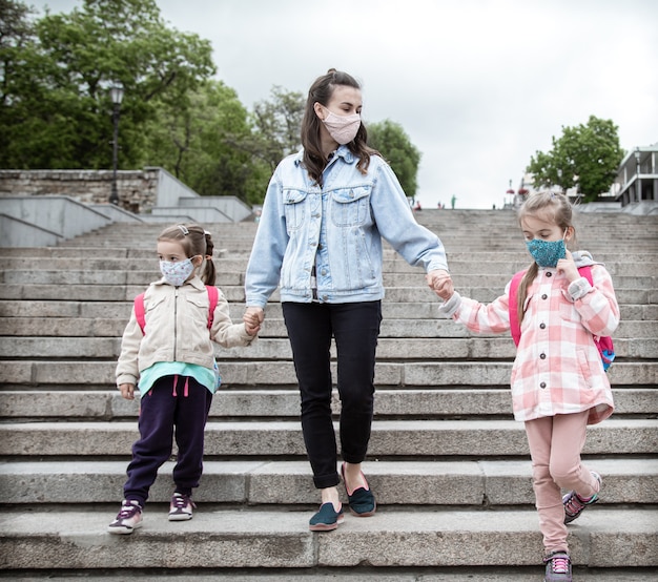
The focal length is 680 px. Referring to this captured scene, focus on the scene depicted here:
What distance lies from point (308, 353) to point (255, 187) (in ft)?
124

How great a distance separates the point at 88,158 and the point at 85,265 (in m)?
22.5

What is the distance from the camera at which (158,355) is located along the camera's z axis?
125 inches

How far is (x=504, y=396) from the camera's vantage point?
13.6 ft

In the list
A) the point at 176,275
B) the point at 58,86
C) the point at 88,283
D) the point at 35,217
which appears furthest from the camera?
the point at 58,86

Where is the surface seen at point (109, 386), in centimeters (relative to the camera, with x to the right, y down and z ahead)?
(-150, 65, 461)

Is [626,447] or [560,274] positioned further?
[626,447]

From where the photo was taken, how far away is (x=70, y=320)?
5398 mm

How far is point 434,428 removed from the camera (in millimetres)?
3857

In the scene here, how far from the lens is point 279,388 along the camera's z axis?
15.2ft

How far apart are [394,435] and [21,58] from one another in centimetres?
2652

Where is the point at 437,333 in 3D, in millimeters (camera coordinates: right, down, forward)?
(853, 334, 5297)

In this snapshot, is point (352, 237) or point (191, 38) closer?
point (352, 237)

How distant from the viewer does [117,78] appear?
2670cm

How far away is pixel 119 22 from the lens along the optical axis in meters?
29.1

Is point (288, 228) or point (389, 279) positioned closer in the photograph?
point (288, 228)

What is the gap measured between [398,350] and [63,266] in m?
4.24

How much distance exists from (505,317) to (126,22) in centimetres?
3052

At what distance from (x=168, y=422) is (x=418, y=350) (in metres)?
2.35

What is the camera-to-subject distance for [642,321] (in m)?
5.36

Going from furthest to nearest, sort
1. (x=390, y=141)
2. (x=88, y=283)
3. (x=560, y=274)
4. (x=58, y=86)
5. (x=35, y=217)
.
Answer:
1. (x=390, y=141)
2. (x=58, y=86)
3. (x=35, y=217)
4. (x=88, y=283)
5. (x=560, y=274)

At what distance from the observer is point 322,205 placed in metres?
3.00

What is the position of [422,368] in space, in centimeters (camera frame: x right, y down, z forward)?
(63, 52, 455)
